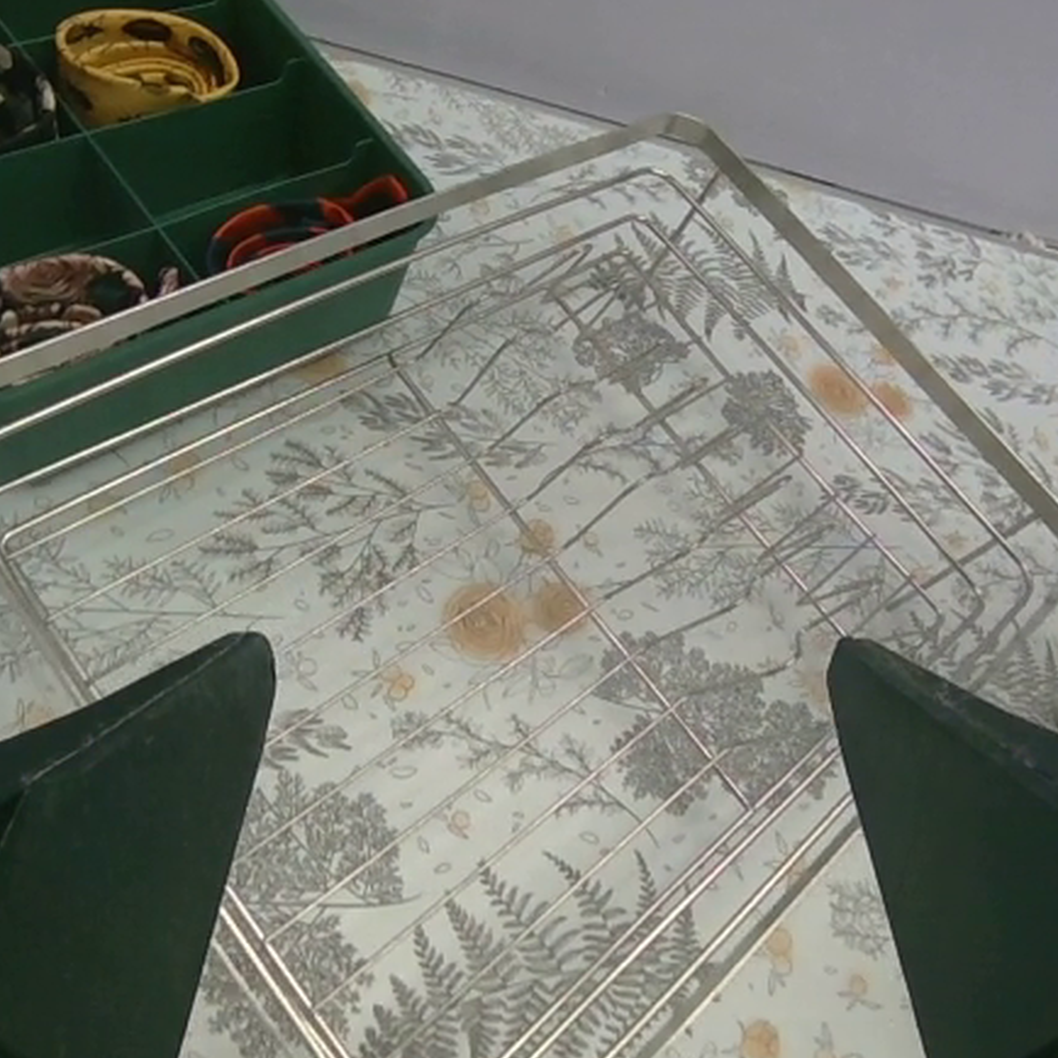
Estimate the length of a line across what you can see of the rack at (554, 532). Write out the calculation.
True span ≈ 35.5 cm
Edge pixels: (351, 227), (742, 956)
Span in pixels = sqrt((742 - 351)^2 + (956 - 227)^2) = 827 px
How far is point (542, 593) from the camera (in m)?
0.47
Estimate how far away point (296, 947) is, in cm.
36.9
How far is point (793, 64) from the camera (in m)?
0.64
